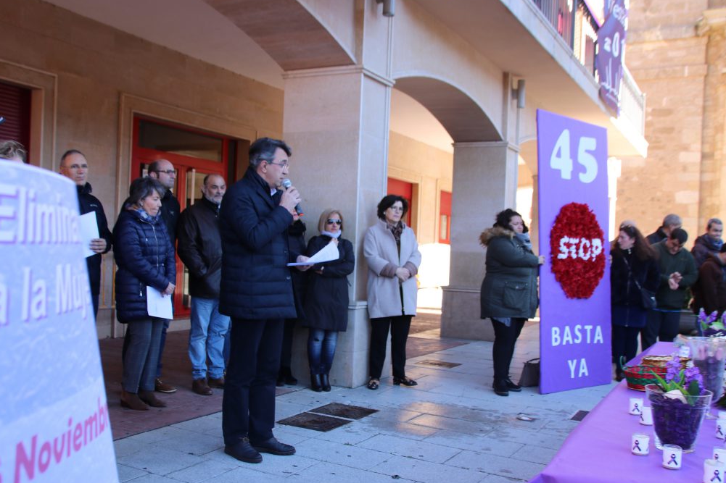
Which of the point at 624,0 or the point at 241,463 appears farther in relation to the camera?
the point at 624,0

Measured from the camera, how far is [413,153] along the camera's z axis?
16562 millimetres

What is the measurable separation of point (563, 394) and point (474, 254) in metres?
4.01

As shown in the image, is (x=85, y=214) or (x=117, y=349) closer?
(x=85, y=214)

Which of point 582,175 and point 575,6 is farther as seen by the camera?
point 575,6

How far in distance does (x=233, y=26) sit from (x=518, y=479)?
247 inches

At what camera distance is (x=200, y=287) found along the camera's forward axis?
6001 mm

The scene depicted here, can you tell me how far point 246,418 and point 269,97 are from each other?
7.73 meters

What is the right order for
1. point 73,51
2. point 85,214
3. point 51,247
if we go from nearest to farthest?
point 51,247 < point 85,214 < point 73,51

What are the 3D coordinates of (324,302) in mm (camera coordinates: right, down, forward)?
(-343, 544, 6202)

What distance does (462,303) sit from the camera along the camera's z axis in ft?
34.0

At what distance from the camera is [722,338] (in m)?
3.00

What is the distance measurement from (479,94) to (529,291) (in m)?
3.92

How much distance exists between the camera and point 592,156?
7.07 meters

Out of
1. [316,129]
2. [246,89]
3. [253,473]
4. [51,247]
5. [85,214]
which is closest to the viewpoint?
[51,247]

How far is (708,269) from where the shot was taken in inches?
330

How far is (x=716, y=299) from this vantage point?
27.2ft

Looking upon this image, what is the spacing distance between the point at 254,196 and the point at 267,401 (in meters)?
1.26

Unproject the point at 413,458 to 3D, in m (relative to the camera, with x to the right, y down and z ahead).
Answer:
(0.32, 1.39, 4.43)

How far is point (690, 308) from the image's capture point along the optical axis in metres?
9.77

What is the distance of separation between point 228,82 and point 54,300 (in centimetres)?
960

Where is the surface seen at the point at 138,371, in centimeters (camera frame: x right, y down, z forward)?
(-169, 98, 523)

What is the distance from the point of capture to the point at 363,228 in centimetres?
674
